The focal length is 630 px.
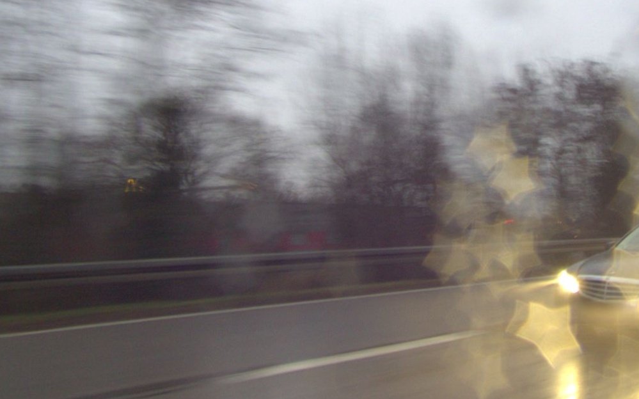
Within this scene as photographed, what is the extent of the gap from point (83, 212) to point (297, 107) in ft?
32.5

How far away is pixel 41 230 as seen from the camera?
1099 centimetres

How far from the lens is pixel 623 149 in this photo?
22.6 metres

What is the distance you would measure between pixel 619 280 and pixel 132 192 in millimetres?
8605

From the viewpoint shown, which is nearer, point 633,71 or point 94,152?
point 94,152

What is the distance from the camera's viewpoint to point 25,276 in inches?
338

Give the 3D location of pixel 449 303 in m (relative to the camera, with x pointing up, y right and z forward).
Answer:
(-1.58, 2.06, 9.84)

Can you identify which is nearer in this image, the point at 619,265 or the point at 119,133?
the point at 619,265

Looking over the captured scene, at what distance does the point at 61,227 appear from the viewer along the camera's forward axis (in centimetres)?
1093

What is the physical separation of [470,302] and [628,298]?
10.7ft

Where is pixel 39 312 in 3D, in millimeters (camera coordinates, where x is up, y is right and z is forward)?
(-1487, -3784, 8987)

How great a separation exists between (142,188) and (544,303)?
735cm

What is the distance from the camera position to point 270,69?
17.1m

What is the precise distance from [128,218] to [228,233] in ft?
7.34

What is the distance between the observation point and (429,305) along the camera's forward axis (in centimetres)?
964

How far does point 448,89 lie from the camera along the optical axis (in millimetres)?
19661

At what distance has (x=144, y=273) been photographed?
371 inches

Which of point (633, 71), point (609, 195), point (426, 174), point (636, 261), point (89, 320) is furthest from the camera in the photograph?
point (633, 71)

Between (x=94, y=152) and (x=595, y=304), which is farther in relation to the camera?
(x=94, y=152)

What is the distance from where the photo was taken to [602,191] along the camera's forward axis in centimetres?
2079

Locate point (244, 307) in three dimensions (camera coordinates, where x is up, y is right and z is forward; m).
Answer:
(-1.55, -1.10, 9.54)

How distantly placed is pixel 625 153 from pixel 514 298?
16.9m

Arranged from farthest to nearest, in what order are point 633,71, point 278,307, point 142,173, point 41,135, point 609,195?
point 633,71, point 609,195, point 142,173, point 41,135, point 278,307
